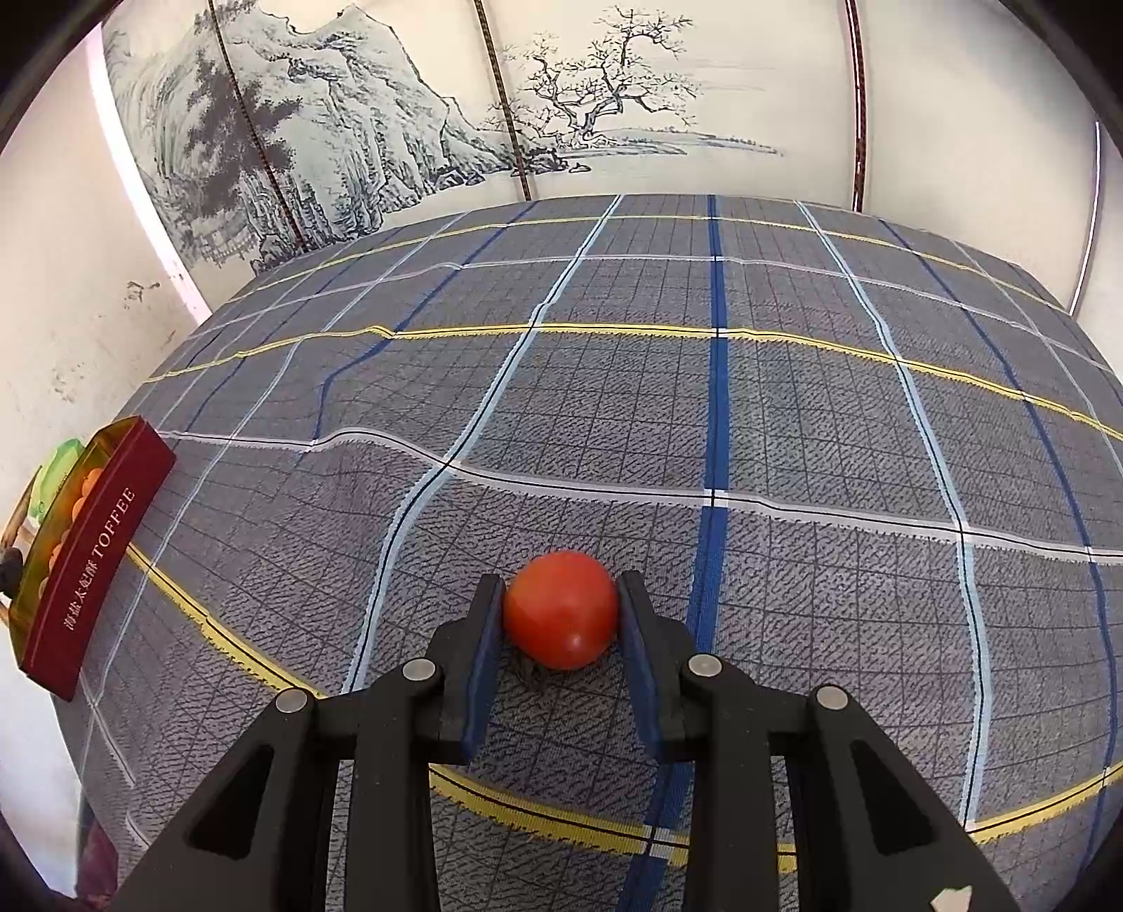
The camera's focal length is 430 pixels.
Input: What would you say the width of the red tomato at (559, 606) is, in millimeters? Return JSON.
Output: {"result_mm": 30}
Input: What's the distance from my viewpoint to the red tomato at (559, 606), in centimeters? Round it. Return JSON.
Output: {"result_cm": 10}
